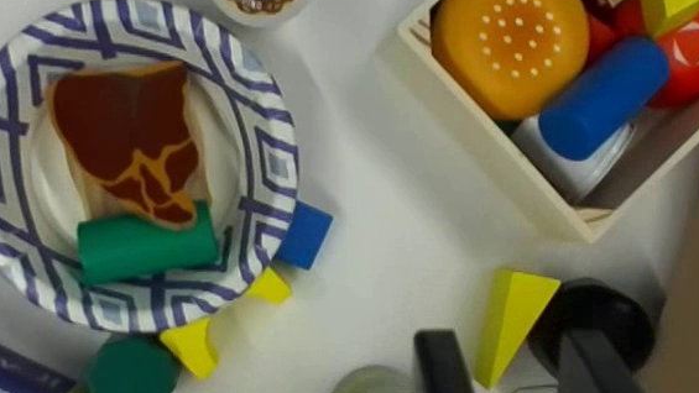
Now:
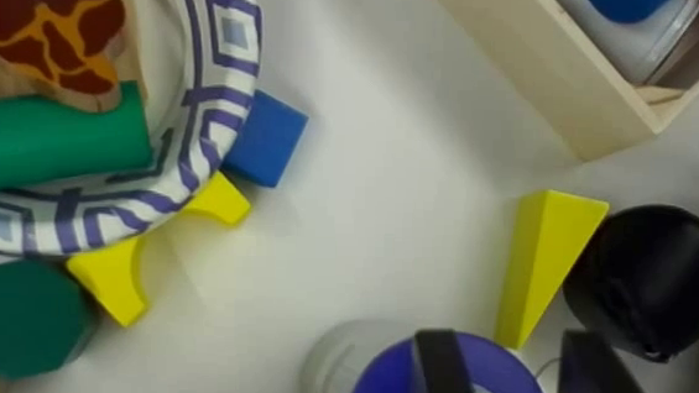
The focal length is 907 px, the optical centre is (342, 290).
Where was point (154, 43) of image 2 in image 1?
[216, 162]
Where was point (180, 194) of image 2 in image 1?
[240, 286]
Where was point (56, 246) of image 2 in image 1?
[152, 326]
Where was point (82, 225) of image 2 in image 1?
[170, 310]
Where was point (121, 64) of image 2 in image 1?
[195, 190]
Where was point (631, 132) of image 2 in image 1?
[574, 236]
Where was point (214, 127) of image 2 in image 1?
[265, 237]
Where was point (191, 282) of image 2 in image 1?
[244, 337]
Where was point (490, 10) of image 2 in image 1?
[471, 137]
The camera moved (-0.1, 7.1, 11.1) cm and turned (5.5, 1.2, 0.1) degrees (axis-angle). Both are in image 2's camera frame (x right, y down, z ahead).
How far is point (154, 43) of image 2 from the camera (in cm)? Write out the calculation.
Same point in image 1: (216, 162)
Lens distortion: small
With the camera's turn undone = (216, 162) rotated by (-5.5, -1.2, -0.1) degrees = (198, 250)
Parallax in y = 250 - 43 = 207 px
Pixels from centre = 250 - 290 = -40 px
Depth = (focal length × move down - pixels from centre × move ahead) / parallax = (907 × 7.1 - (-40) × 11.1) / 207 = (6439.7 - (-444)) / 207 = 6883.7 / 207 = 33.3 cm
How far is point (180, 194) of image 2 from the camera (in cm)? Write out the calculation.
Same point in image 1: (240, 286)
Lens distortion: small
With the camera's turn undone = (240, 286) rotated by (-5.5, -1.2, -0.1) degrees = (220, 374)
Parallax in y = 374 - 194 = 180 px
Pixels from centre = 374 - 290 = 84 px
Depth = (focal length × move down - pixels from centre × move ahead) / parallax = (907 × 7.1 - 84 × 11.1) / 180 = (6439.7 - 932.4) / 180 = 5507.3 / 180 = 30.6 cm
